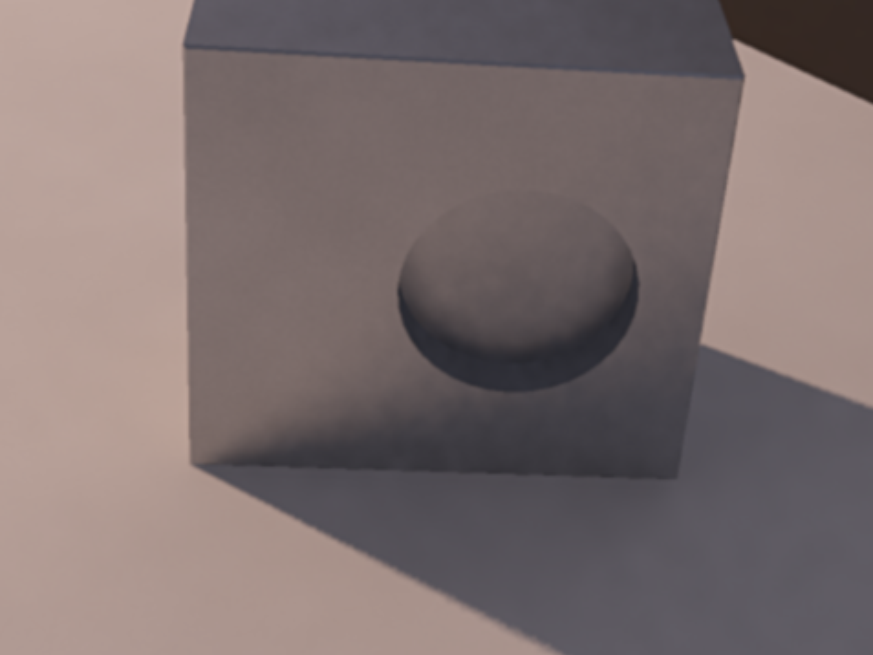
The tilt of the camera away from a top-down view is 56 degrees.
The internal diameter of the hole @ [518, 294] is 0.039 metres.
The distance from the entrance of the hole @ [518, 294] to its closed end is 0.008 metres.
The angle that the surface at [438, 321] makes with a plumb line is 0 degrees.
